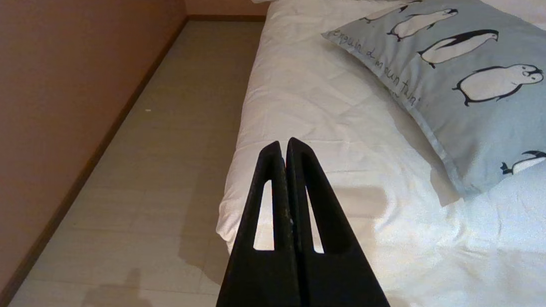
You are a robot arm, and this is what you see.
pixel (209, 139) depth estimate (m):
1.442
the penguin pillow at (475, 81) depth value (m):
0.537
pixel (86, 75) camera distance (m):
1.243
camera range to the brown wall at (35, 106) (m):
0.988
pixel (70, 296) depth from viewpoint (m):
0.943
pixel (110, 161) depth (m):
1.345
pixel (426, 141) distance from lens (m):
0.603
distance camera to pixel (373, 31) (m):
0.744
